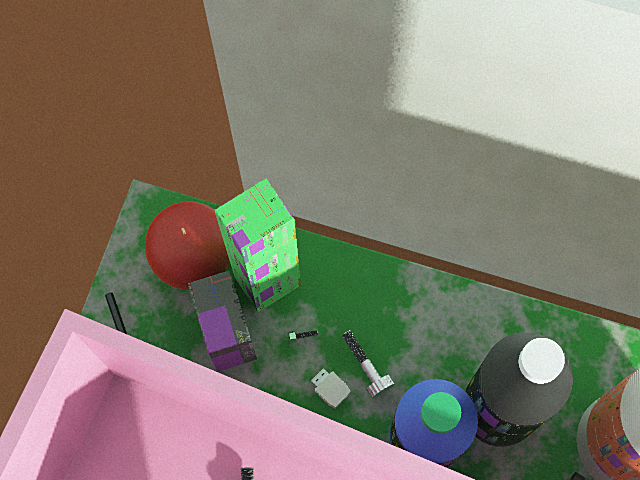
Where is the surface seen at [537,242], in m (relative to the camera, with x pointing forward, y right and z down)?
(1.511, 0.293, 0.003)

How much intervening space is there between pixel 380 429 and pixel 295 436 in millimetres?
126

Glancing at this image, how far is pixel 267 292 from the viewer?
0.974 m

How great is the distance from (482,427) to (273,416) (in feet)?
0.660

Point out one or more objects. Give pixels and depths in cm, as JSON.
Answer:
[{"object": "box", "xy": [222, 321], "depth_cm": 93.0}]

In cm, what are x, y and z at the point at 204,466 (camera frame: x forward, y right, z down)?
(97.0, -10.0, 19.6)

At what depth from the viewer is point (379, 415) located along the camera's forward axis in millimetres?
984

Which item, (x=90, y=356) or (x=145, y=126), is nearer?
(x=90, y=356)

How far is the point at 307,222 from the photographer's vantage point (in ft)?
5.670

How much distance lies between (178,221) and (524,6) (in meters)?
0.354

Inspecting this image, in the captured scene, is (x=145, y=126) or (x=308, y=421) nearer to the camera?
(x=308, y=421)

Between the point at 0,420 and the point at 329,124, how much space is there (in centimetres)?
68.8

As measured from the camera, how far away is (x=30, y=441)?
0.839 m

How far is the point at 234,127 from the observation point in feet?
4.789

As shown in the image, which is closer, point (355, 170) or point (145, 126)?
point (355, 170)

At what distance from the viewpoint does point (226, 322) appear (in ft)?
3.051

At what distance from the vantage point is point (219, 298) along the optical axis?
936 millimetres

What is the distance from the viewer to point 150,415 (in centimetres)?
98.3
